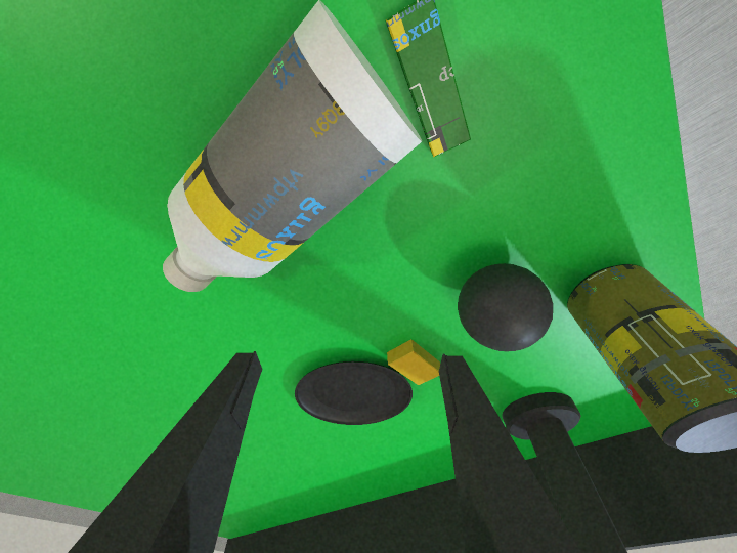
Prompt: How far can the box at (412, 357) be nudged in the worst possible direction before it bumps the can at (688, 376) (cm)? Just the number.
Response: 13.3

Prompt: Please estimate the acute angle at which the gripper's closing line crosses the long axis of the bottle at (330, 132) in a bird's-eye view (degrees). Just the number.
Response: 41

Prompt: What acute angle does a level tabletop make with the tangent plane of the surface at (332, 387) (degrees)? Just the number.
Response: 0

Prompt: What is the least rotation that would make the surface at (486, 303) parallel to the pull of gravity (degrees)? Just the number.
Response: 28

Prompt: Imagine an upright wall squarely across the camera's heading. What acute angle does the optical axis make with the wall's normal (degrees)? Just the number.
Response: 51

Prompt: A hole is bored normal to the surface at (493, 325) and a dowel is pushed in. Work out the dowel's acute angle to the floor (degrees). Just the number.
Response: 53

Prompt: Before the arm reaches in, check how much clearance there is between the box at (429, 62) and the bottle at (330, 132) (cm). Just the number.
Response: 0.7

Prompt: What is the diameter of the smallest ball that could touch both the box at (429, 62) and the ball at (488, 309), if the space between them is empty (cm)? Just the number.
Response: 9.1

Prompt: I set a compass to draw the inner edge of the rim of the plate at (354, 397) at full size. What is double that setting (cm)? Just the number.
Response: 13.2

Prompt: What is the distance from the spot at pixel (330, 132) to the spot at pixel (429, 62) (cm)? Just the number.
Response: 7.9

